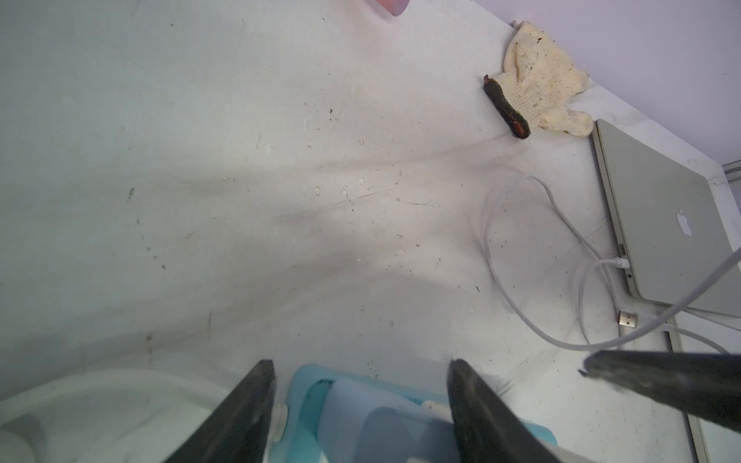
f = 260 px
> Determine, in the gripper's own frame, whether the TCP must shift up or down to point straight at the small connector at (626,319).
Down.
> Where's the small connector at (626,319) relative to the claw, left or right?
Right.
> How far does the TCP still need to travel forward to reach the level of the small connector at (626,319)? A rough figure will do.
14 centimeters.
